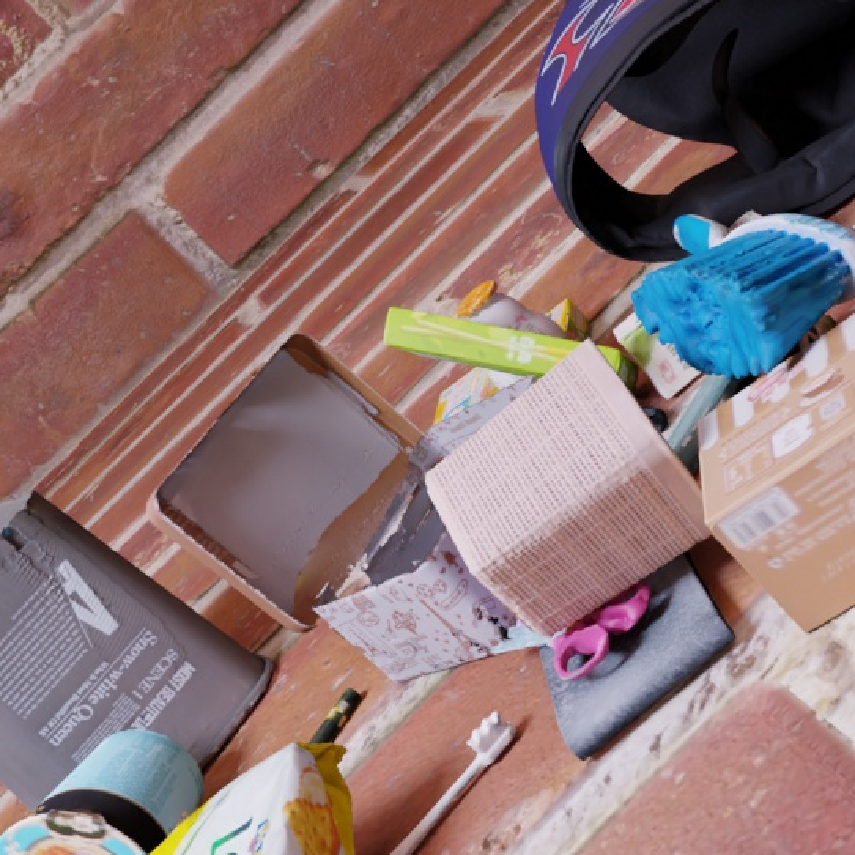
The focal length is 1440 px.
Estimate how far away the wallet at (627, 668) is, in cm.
73.1
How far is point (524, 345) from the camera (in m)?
0.943
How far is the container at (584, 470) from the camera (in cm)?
71.5
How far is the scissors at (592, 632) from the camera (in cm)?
76.2
